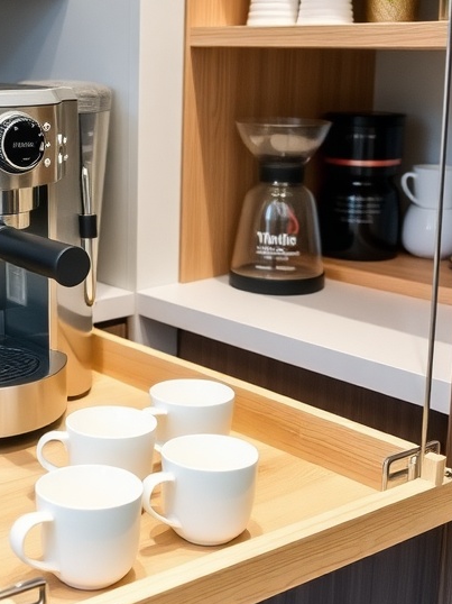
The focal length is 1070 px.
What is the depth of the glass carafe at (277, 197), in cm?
155.4
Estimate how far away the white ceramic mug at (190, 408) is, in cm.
109.0
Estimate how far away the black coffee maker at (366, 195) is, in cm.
164.3
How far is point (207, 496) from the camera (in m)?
0.913
